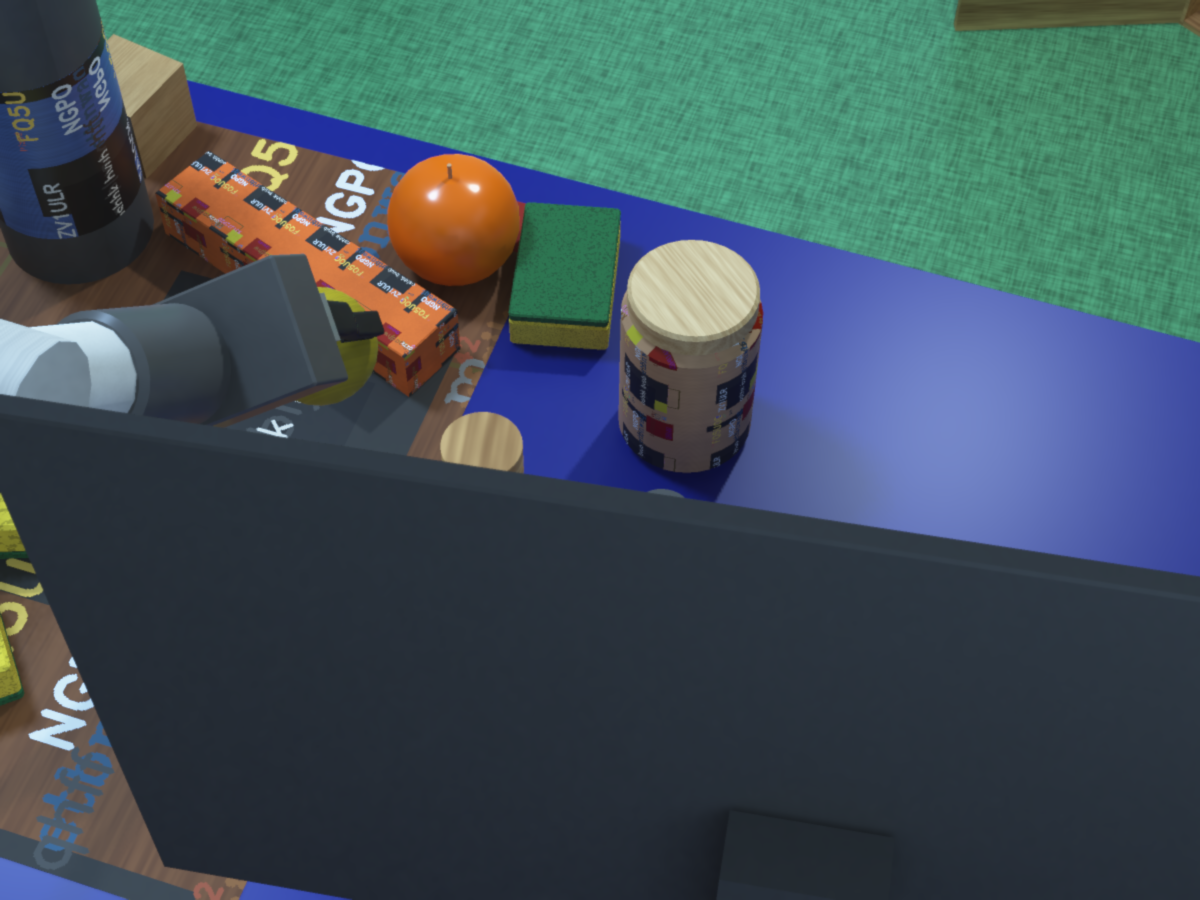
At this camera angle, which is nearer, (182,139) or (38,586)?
(38,586)

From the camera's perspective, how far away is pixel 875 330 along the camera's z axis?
1124mm

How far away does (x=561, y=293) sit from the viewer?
110.2cm

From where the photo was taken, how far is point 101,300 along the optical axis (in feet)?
3.72

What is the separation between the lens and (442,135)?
2416 mm

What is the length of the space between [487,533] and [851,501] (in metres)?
0.55

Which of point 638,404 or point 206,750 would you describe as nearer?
point 206,750

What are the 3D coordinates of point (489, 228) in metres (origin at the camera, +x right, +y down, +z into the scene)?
(-0.063, -0.126, 1.094)

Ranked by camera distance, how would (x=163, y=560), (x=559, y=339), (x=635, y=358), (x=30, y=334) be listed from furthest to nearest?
(x=559, y=339), (x=635, y=358), (x=30, y=334), (x=163, y=560)

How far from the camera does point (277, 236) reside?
111.4 cm

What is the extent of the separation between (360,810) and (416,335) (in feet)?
1.37

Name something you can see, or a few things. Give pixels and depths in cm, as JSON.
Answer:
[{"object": "sponge", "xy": [565, 276], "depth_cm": 111.0}]

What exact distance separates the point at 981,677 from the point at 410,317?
0.59m

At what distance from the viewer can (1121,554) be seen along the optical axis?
1035 mm

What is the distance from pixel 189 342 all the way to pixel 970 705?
368 millimetres

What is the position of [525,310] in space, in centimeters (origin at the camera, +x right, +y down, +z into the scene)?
(-4.2, -7.9, 109.5)

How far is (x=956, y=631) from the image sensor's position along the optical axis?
1.743 feet

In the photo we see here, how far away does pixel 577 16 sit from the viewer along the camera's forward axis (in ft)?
8.35
